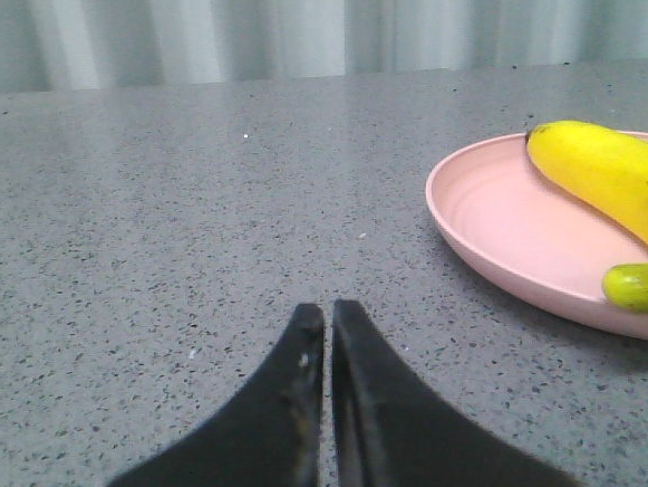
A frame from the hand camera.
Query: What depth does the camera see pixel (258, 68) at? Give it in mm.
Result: 680 millimeters
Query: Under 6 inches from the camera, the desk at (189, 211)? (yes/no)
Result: no
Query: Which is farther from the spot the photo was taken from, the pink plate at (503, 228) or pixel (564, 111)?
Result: pixel (564, 111)
